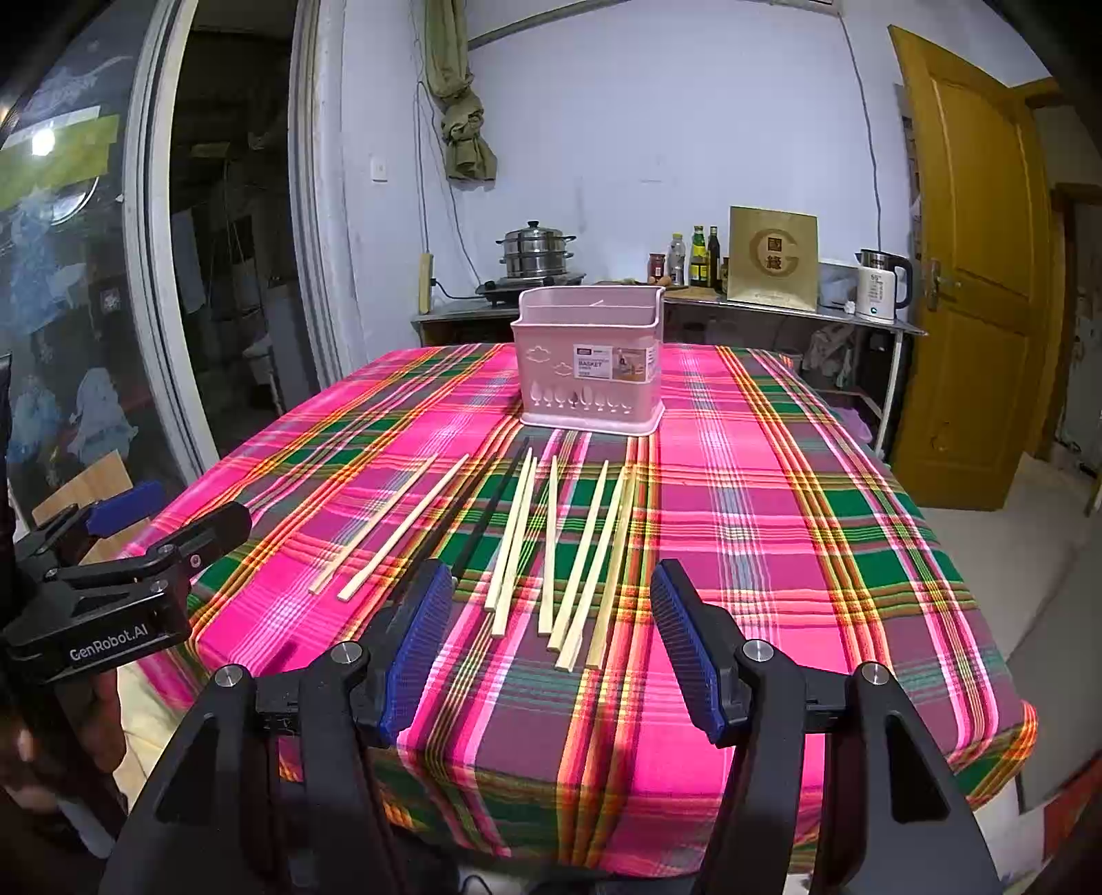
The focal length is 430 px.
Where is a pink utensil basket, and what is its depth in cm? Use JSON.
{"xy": [587, 343], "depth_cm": 39.0}
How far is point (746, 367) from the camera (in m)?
0.604
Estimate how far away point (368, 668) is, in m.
0.070
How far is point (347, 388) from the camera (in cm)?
64.9
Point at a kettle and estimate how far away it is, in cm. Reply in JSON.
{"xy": [878, 284], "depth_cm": 93.7}
